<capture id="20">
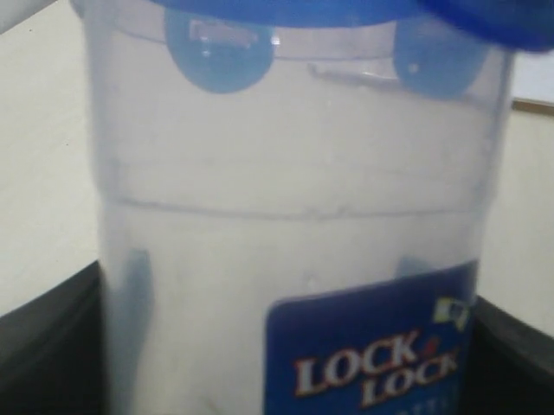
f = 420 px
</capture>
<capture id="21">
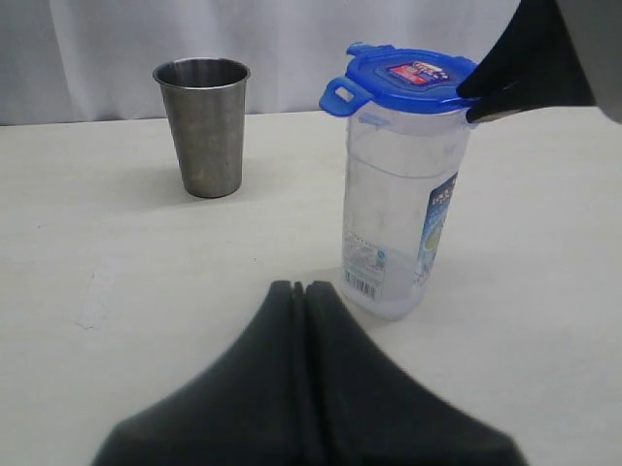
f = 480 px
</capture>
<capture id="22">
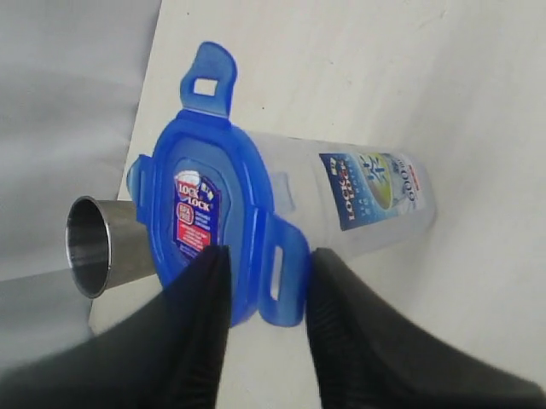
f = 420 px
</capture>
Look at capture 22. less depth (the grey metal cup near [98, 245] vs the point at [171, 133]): the point at [171, 133]
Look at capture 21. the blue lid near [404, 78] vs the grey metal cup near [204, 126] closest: the blue lid
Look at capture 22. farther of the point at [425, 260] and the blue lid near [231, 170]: the point at [425, 260]
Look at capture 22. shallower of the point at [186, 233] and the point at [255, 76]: the point at [186, 233]
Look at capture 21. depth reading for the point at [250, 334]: 8.7 cm
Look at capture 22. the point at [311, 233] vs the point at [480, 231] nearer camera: the point at [311, 233]
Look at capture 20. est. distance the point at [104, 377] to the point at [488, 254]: 18.9 cm
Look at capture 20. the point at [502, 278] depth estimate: 20.4 cm
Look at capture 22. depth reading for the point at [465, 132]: 27.5 cm
